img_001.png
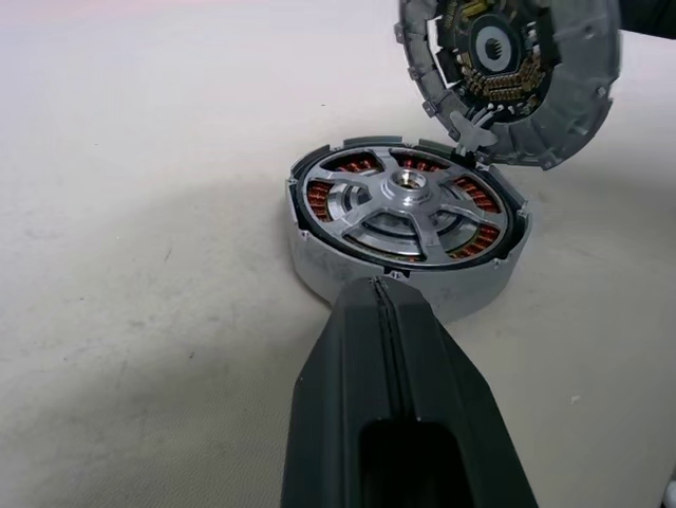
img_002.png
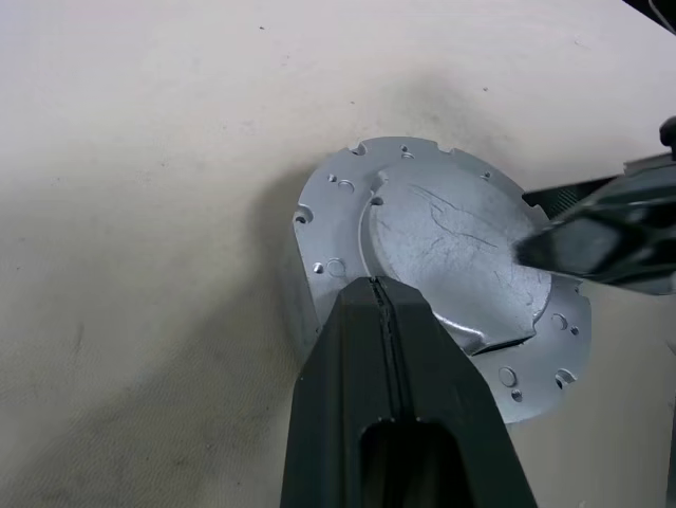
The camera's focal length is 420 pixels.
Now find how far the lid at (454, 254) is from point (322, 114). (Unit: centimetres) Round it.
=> Around 10 centimetres
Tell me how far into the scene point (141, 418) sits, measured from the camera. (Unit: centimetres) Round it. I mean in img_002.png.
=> Around 10 centimetres
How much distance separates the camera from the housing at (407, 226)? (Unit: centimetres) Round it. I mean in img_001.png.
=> Around 14 centimetres
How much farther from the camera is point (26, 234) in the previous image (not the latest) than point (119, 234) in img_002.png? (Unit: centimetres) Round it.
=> 4 centimetres
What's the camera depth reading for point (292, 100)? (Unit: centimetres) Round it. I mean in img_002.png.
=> Around 18 centimetres
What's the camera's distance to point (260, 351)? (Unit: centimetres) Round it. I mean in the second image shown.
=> Around 12 centimetres
